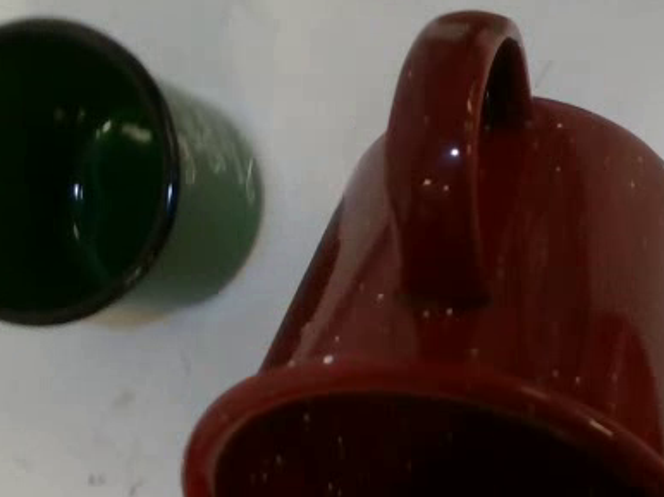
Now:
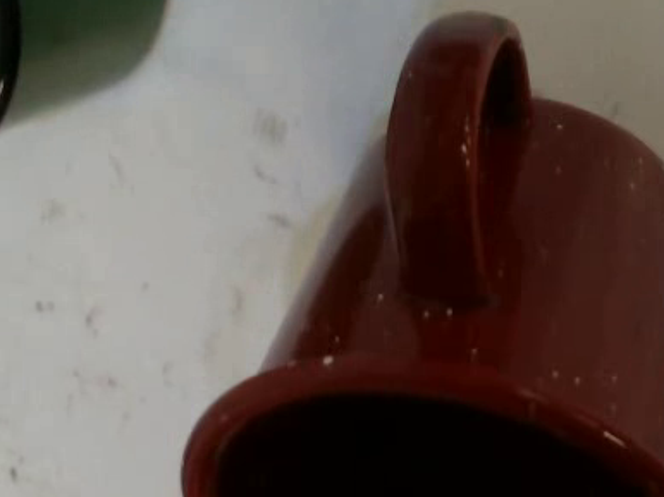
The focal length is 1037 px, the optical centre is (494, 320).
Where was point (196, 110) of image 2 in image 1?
[257, 323]
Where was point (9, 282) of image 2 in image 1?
[72, 458]
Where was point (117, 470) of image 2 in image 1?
out of view
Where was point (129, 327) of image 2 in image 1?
out of view
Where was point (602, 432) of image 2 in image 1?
moved
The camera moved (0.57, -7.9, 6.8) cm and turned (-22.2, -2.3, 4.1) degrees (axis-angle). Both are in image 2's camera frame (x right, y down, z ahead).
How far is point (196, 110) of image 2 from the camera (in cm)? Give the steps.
Same point in image 1: (257, 323)
Lens distortion: small
Corrected for the turn = (257, 323) rotated by (22.2, 2.3, -4.1) degrees = (271, -80)
Disparity in y = -80 − 110 = -190 px
Pixels from centre = -80 − 320 = -400 px
Depth = (focal length × move down − pixels from centre × move ahead) / disparity = (1037 × (-7.9) − (-400) × 6.8) / (-190) = (-8192.3 − (-2720)) / (-190) = -5472.3 / (-190) = 28.8 cm
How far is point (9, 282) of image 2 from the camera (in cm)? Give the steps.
Same point in image 1: (72, 458)
Lens distortion: small
Corrected for the turn = (72, 458) rotated by (22.2, 2.3, -4.1) degrees = (109, 80)
Disparity in y = 80 − 282 = -202 px
Pixels from centre = 80 − 320 = -240 px
Depth = (focal length × move down − pixels from centre × move ahead) / disparity = (1037 × (-7.9) − (-240) × 6.8) / (-202) = (-8192.3 − (-1632)) / (-202) = -6560.3 / (-202) = 32.5 cm
